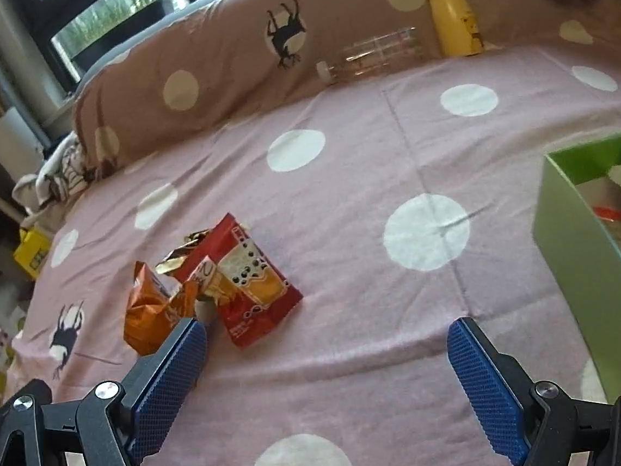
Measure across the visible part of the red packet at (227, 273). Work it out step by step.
Real size ≈ 7.9 cm
Opposite edges: (200, 244), (275, 325)
Apparent size = √((275 − 200)² + (325 − 244)²) = 110 px
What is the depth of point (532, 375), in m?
0.150
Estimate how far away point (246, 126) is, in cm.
44.5
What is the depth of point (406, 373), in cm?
17.9
